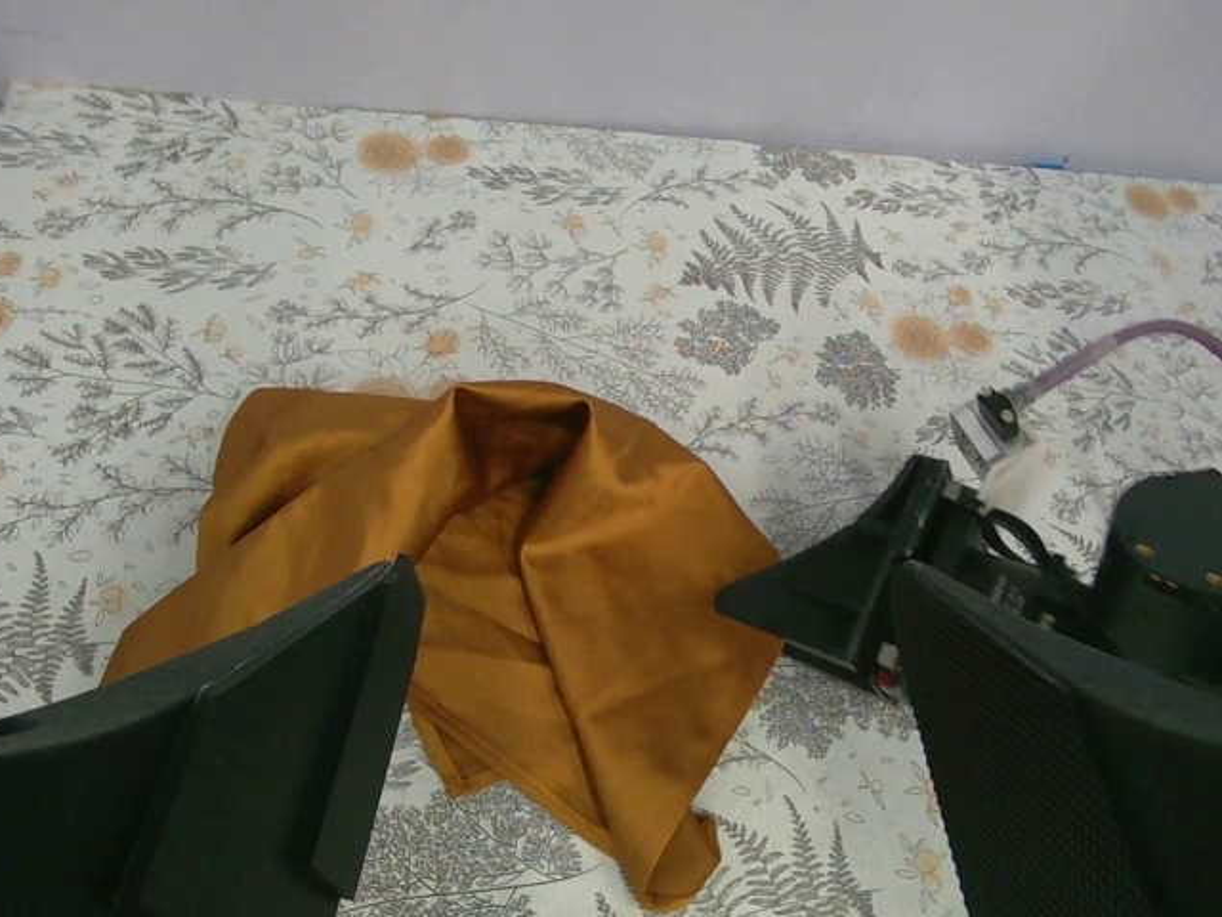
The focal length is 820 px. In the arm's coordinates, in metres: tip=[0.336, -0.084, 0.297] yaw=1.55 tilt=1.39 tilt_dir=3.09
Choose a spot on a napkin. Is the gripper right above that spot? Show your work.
Napkin: at (518, 554)
Where the gripper would land: (547, 788)
Gap right in the image ≈ -0.023 m
Gap up in the image ≈ 0.114 m
Image right, in the arm's axes = (cos(yaw), sin(yaw)) = (cos(1.55), sin(1.55)) = (0.021, 1.000)
Image up, in the arm's axes = (-sin(yaw), cos(yaw)) = (-1.000, 0.021)
Move = gap right × image right + gap up × image up = -0.023 × (0.021, 1.000) + 0.114 × (-1.000, 0.021) = (-0.114, -0.021) m
New position = tip + move = (0.336, -0.084) + (-0.114, -0.021) = (0.222, -0.105) m
Length of the move = √((-0.114)² + (-0.021)²) = 0.116 m
Lined up (within 0.02 m)? 0.116 ≥ 0.02, so no
